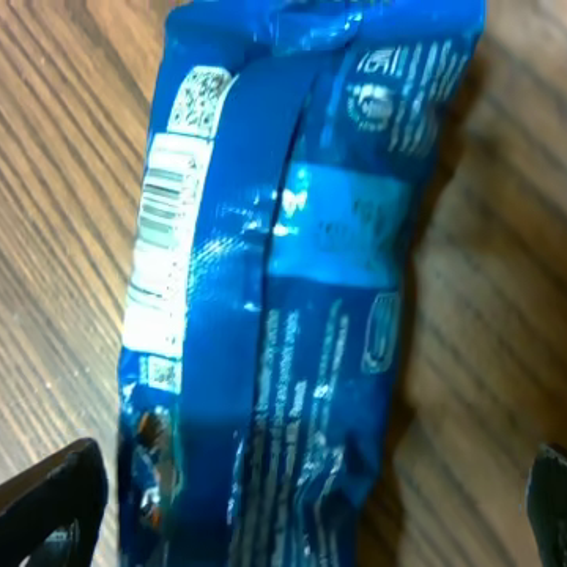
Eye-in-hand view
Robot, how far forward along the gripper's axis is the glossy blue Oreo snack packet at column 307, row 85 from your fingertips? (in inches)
0.4

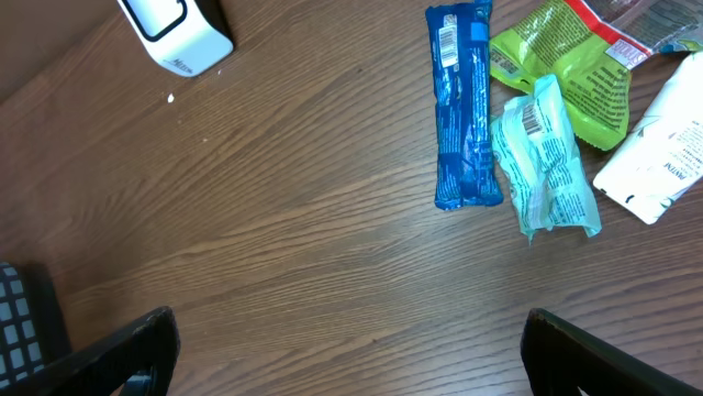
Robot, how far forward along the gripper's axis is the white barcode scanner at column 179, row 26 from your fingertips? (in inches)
14.5

